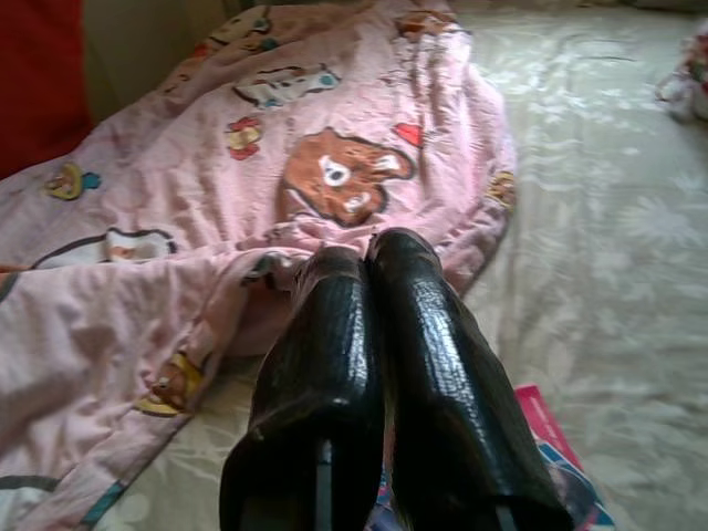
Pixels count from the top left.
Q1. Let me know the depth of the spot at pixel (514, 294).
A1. Estimated at 467 mm.

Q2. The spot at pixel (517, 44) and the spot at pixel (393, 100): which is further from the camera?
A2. The spot at pixel (517, 44), by depth.

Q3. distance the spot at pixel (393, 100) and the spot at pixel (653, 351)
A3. Best guess: 564 mm.

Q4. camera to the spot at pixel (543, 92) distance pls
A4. It's 784 mm away.

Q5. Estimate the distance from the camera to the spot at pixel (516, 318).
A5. The camera is 446 mm from the spot at pixel (516, 318).

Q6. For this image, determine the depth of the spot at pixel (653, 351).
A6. Looks like 408 mm.

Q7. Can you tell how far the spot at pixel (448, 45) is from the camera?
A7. Around 842 mm.

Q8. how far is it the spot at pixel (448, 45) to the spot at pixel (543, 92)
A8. Approximately 201 mm.

